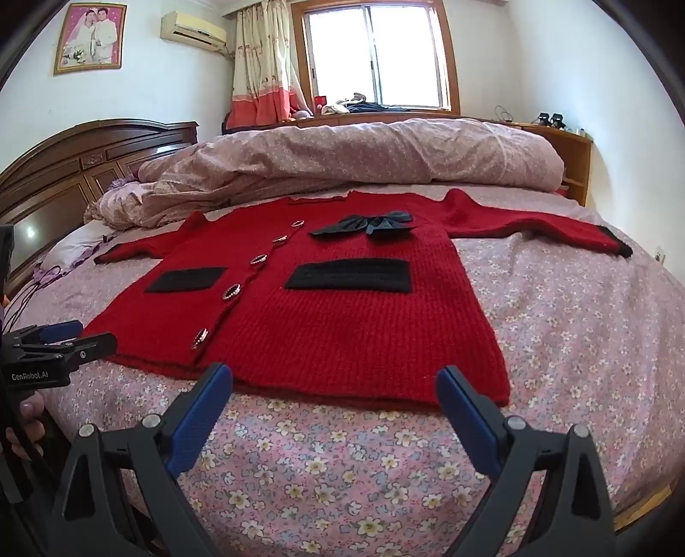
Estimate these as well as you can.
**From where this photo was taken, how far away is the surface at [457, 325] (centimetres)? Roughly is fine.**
18 cm

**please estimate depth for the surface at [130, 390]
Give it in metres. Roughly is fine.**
0.16 m

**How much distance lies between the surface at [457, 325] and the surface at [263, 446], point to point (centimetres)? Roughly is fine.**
15 cm

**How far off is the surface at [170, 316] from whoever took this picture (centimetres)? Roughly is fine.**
24 cm

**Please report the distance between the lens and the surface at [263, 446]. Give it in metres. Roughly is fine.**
0.12 m

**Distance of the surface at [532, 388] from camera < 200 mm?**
yep

